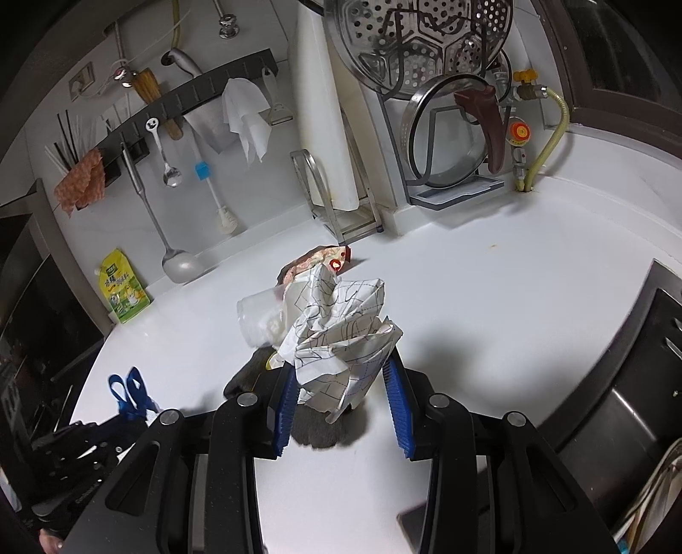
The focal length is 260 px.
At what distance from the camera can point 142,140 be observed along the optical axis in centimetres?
39.0

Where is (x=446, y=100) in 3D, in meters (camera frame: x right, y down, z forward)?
(0.125, -0.229, 0.235)

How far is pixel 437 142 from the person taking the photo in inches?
11.70

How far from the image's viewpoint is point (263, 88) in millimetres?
401

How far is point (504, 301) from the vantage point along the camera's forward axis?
22.9 centimetres

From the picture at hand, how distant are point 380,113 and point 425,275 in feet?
0.782

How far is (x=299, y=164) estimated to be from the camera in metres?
0.521

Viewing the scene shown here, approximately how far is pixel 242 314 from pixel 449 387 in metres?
0.186

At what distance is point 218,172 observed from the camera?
498mm

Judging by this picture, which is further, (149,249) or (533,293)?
(149,249)

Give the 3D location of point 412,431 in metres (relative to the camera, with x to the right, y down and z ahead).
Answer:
(0.021, 0.041, 0.068)

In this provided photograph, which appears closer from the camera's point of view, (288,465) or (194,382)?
(288,465)

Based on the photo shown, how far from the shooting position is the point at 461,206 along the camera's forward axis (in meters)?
0.398

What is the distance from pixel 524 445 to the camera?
0.167 ft

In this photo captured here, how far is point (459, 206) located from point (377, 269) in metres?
0.196

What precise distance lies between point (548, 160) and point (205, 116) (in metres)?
0.691

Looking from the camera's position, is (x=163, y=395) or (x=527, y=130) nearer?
(x=163, y=395)

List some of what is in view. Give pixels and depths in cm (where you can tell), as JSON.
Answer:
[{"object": "steamer tray", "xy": [420, 41]}, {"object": "wall rail", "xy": [204, 100], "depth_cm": 38.0}, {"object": "yellow gas hose", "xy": [558, 136]}]
